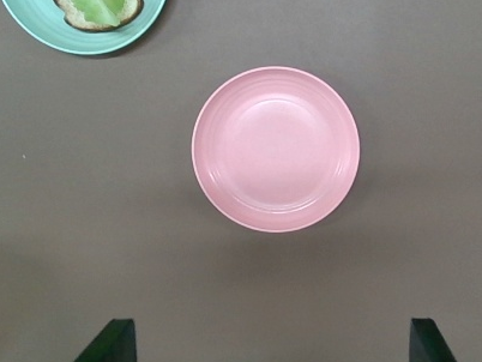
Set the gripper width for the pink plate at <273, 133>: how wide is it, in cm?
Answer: 20cm
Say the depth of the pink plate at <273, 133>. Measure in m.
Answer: 0.57m
